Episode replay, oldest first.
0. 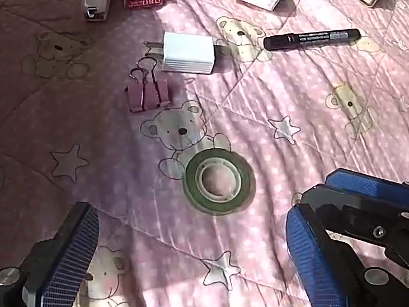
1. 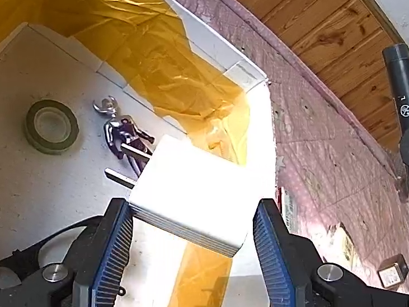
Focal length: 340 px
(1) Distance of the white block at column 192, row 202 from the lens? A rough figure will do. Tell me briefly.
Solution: Around 11 cm.
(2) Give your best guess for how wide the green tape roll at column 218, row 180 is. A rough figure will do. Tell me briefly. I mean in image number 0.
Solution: Maybe 5 cm.
